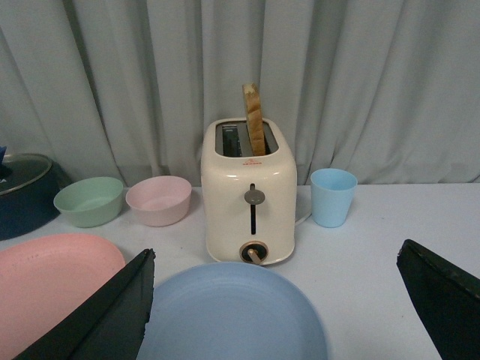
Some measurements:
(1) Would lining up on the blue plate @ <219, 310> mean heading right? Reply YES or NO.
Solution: NO.
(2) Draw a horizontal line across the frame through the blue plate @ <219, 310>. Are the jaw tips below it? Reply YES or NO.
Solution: NO.
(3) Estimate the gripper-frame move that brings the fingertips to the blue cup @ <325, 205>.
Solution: Right: 13.1 centimetres, then down: 20.7 centimetres, then forward: 33.1 centimetres.
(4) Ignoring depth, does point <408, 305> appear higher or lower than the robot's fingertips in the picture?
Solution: Lower.
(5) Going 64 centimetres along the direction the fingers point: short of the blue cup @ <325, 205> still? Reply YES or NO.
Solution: NO.
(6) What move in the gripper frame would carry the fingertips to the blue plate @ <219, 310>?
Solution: Left: 3.5 centimetres, then down: 25.2 centimetres, then forward: 16.4 centimetres.
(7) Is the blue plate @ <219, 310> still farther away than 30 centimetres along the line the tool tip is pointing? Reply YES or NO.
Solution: NO.
